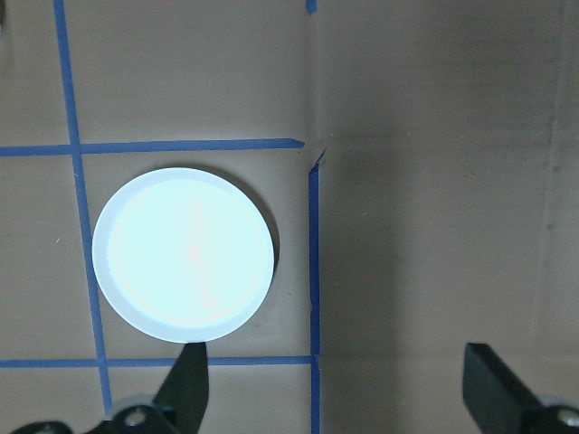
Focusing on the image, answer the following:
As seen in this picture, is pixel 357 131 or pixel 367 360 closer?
pixel 357 131

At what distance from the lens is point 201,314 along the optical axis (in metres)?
0.44

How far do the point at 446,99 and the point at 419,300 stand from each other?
20.4 centimetres

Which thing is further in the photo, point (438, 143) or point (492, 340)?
point (492, 340)

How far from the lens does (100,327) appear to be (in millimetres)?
456

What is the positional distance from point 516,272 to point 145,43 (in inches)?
17.00

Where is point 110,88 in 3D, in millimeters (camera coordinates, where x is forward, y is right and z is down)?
(403, -176, -125)

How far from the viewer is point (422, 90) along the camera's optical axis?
397mm

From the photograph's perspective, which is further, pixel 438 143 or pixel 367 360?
pixel 367 360

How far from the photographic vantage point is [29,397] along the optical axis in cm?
47.6

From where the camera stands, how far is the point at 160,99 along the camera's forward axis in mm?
404

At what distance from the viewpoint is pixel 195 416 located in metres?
0.13

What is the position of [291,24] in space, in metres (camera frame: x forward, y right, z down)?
(0.388, -0.002, -0.179)

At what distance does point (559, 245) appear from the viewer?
1.392 ft

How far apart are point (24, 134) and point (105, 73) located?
103 millimetres

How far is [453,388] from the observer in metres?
0.46

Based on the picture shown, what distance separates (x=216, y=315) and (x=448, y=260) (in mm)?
248

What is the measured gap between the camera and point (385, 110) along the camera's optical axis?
1.318ft

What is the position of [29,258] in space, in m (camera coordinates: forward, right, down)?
(0.441, -0.279, 0.043)

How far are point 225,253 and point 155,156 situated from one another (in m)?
0.12
